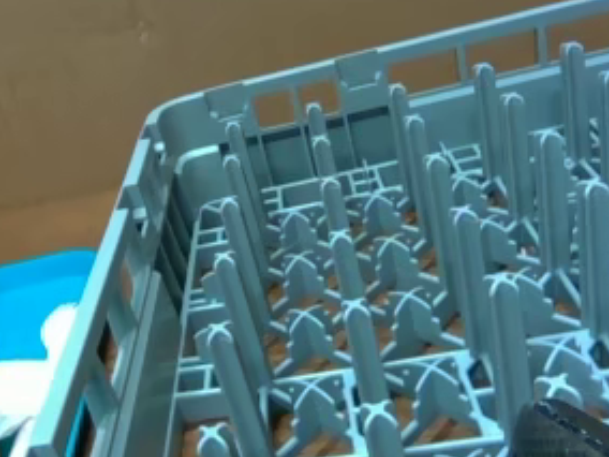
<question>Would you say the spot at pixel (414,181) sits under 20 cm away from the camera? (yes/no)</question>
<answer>No</answer>
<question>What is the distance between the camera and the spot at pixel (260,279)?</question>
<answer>41.2 cm</answer>
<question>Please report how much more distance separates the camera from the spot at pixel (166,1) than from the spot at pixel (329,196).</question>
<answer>11.7 cm</answer>
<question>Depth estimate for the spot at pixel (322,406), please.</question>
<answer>32.1 cm</answer>
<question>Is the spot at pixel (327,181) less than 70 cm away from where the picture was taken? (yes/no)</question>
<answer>Yes</answer>
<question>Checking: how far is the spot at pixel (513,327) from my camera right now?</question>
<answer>27.0 cm</answer>
